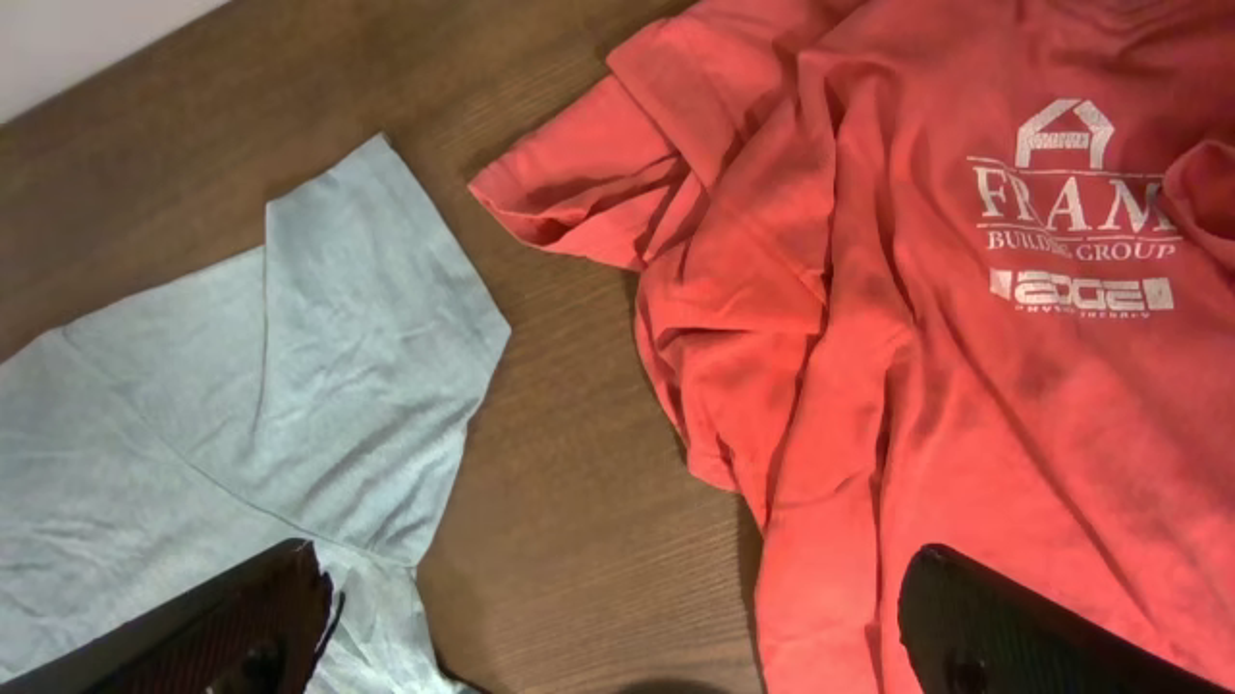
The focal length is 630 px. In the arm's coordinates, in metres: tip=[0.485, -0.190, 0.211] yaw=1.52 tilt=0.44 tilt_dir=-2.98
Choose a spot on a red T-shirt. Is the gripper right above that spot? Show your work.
Red T-shirt: pixel (902, 184)
Spot straight below the gripper: (656, 415)
Error right in the image: about 0.106 m
Error up in the image: about 0.105 m
Image right, in the arm's axes = (cos(yaw), sin(yaw)) = (cos(1.52), sin(1.52)) = (0.051, 0.999)
Image up, in the arm's axes = (-sin(yaw), cos(yaw)) = (-0.999, 0.051)
Move = error right * image right + error up * image up = 0.106 * (0.051, 0.999) + 0.105 * (-0.999, 0.051) = (-0.099, 0.111) m
New position = tip + move = (0.485, -0.190) + (-0.099, 0.111) = (0.386, -0.079) m
Distance to move = sqrt((-0.099)^2 + 0.111^2) = 0.149 m
Lined up (within 0.02 m)? 0.149 >= 0.02, so no
